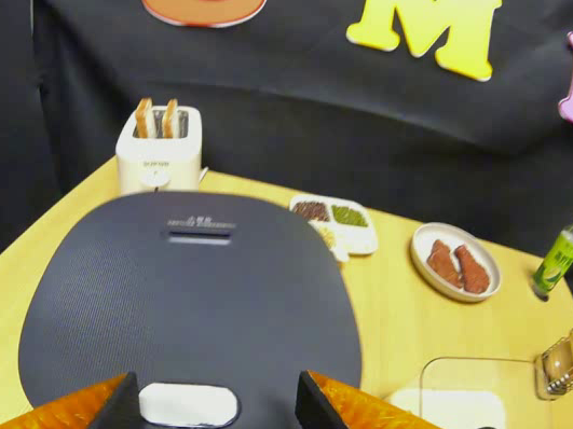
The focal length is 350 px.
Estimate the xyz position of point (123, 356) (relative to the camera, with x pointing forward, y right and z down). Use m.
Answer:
(0.156, -0.086, 0.088)

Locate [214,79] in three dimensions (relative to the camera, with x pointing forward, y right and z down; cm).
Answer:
(67.3, -14.3, -33.2)

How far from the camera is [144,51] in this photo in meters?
0.635

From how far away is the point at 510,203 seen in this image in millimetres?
741

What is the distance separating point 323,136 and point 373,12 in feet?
1.096

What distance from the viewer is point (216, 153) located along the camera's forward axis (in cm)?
76.3

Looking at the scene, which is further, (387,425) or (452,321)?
(452,321)

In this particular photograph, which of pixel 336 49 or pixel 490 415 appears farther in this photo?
pixel 336 49

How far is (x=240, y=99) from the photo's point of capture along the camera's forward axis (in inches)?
27.38

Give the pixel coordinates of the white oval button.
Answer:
[188,405]

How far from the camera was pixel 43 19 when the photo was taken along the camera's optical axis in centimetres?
54.4

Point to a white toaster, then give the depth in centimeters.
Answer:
[158,148], 42.0 centimeters

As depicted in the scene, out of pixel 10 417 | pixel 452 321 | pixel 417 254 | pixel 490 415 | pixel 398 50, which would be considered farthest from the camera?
pixel 398 50

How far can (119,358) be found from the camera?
0.506ft

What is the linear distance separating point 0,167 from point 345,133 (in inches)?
31.99

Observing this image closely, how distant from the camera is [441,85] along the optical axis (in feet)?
2.108

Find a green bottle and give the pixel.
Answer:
(560, 253)

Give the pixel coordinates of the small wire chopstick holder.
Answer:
[565,367]

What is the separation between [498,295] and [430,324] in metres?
0.192

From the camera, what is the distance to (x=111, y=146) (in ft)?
2.539

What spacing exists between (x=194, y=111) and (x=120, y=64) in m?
0.287
